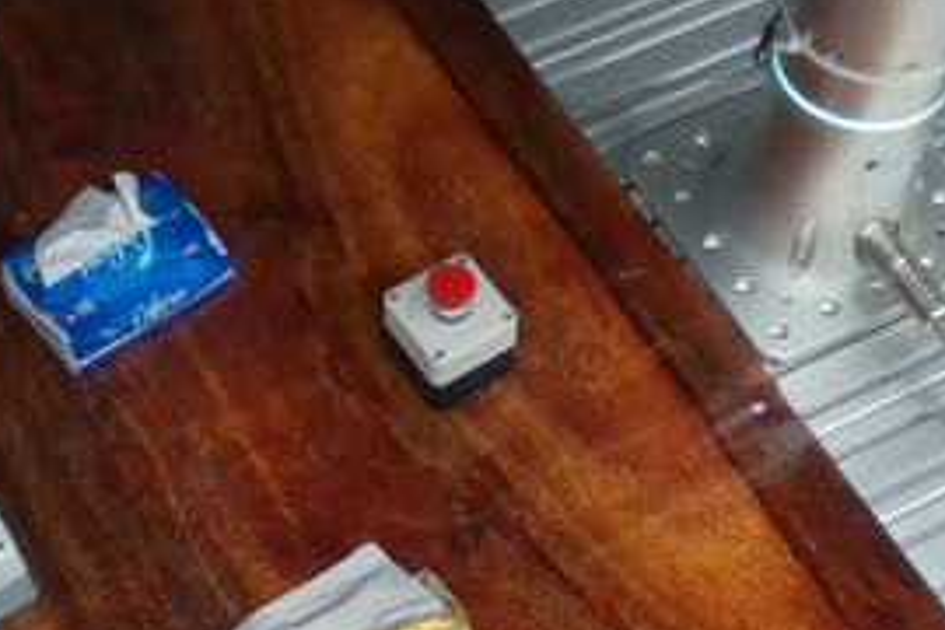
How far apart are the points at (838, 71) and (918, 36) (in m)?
0.057
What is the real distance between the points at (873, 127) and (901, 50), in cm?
7.1
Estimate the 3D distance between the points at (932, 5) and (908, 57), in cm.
4.4
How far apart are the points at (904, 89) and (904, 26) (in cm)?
5.9
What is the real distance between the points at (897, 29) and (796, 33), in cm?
7.5
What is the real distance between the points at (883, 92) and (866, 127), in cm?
3.4
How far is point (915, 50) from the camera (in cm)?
101.9
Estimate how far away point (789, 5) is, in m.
1.057
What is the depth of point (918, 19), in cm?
99.5
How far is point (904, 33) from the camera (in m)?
1.005
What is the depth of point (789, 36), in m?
1.065
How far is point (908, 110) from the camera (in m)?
1.074
